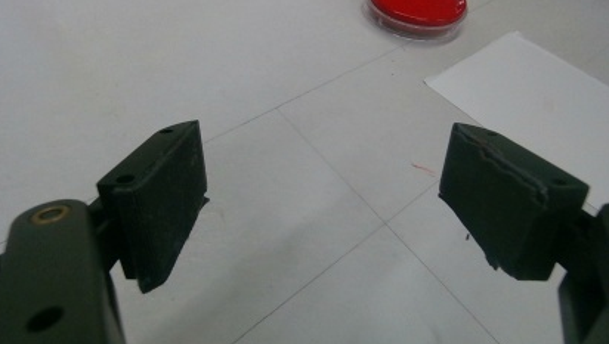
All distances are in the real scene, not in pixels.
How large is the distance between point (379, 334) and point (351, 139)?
9.9cm

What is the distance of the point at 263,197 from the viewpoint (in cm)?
15.6

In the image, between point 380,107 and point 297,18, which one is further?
point 297,18

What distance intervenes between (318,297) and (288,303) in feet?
0.04

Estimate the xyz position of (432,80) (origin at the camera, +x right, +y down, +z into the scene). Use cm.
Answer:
(8.6, -6.1, 21.4)

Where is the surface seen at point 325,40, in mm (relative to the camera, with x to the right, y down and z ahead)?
(15, -94, 229)

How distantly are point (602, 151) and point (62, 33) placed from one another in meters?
0.35

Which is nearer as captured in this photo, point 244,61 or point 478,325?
point 478,325

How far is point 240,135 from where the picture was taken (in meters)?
0.17

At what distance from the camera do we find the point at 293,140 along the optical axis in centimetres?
17.6

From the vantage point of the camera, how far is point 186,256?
0.447 ft

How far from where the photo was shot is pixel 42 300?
0.05 m

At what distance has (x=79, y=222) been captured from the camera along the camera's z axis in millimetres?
64

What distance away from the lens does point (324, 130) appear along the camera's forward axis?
7.19 inches

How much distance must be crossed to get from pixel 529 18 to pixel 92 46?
33.6 cm

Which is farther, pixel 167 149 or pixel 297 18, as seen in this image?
pixel 297 18

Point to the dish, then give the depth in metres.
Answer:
(420, 11), 0.236 metres

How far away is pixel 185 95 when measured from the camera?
0.19 metres

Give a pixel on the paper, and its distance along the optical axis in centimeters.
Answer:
(538, 98), 21.3 centimeters
